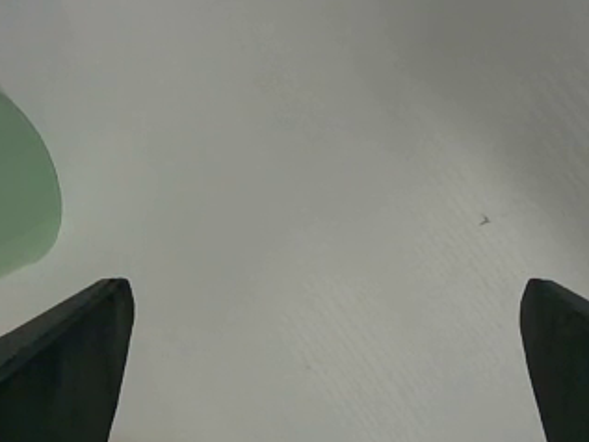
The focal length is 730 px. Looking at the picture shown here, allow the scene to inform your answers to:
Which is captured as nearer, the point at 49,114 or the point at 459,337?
the point at 459,337

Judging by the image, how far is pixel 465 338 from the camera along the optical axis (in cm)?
29.8

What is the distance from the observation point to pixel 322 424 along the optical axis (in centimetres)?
35.3

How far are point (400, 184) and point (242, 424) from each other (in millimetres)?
166

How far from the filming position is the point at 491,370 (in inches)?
11.69

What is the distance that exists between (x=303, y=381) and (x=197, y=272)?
0.239ft

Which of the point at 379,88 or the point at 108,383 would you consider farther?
the point at 379,88

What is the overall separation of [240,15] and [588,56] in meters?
0.14

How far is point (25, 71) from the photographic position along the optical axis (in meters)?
0.36

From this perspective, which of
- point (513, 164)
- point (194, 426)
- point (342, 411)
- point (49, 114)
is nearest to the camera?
point (513, 164)

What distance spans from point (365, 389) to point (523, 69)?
0.530 feet

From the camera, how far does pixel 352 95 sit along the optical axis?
283 mm

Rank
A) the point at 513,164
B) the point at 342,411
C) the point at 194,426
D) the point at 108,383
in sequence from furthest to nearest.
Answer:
the point at 194,426, the point at 342,411, the point at 513,164, the point at 108,383

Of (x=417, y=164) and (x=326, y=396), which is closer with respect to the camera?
(x=417, y=164)

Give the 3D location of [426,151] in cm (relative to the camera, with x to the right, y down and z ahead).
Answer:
(5.1, -2.7, 27.6)

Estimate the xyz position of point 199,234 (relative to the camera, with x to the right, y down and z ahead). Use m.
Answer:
(-0.044, 0.006, 0.347)

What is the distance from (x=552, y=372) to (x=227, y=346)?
25.2cm

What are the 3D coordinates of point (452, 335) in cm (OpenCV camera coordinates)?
(6.6, 4.7, 30.0)

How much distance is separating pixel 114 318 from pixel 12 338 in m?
0.03

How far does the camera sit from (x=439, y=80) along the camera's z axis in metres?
0.26

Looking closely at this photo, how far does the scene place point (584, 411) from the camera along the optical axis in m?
0.11

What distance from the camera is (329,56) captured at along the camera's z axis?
282 mm

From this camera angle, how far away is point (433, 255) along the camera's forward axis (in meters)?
0.29
